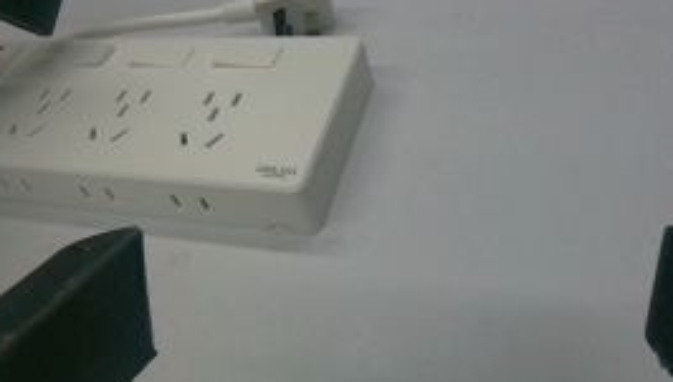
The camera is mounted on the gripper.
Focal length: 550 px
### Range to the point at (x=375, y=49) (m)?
~0.269 metres.

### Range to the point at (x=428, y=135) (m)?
~0.222 metres.

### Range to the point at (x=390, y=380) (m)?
~0.157 metres.

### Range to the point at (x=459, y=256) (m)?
~0.180 metres.

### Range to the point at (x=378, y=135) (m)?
~0.227 metres.

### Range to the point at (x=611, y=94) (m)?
~0.215 metres.

